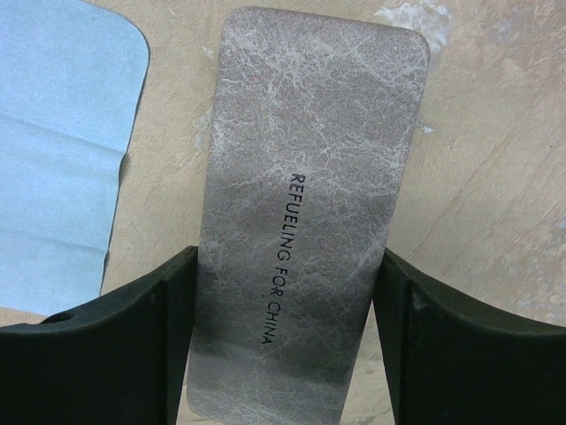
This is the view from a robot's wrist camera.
| jaw tip to the grey case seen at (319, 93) distance | 7 cm. |
| fingertip approach distance the light blue cloth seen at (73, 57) | 5 cm. |
| L/R of the light blue cloth w.r.t. gripper | Left. |
